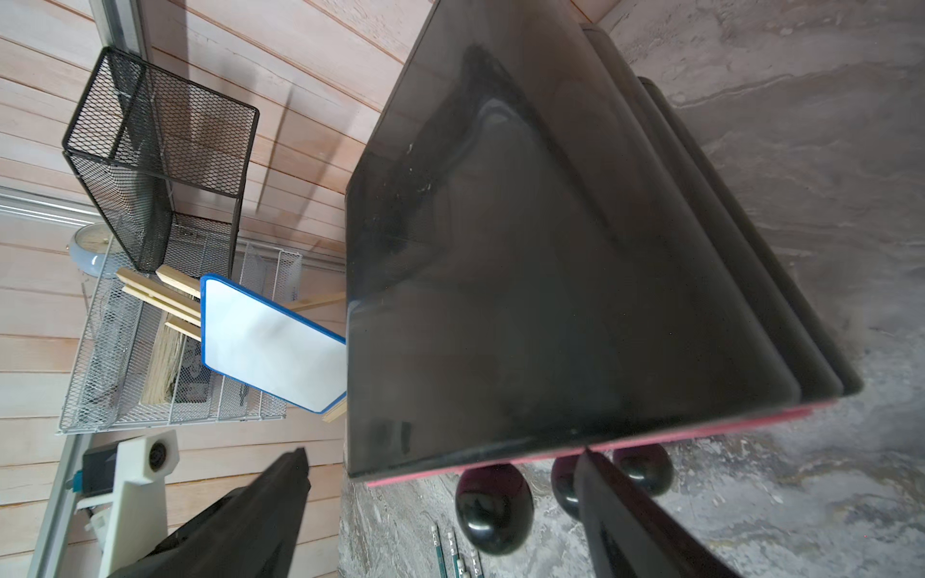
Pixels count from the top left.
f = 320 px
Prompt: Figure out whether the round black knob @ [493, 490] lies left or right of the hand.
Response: right

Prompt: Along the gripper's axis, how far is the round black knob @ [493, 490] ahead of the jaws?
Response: 1.6 centimetres

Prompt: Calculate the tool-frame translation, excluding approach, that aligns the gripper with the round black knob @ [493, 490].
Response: right: 1.8 centimetres, then down: 3.3 centimetres

